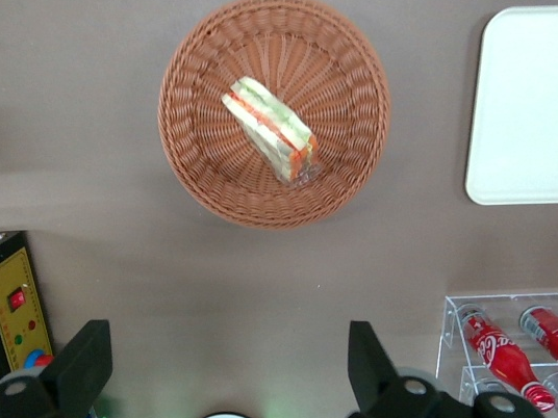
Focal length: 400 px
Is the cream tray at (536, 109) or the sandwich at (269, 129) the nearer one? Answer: sandwich
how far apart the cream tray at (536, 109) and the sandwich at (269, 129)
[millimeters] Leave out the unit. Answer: 384
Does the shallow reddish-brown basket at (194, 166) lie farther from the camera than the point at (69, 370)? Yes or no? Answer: Yes
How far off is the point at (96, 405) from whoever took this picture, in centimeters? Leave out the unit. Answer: 69.9
